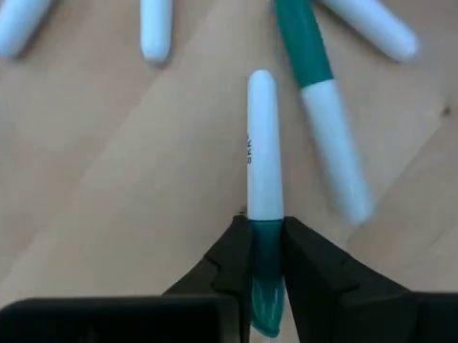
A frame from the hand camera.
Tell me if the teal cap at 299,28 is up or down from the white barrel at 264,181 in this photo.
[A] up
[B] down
A
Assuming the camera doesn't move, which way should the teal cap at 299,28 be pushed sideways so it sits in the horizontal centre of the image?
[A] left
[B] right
A
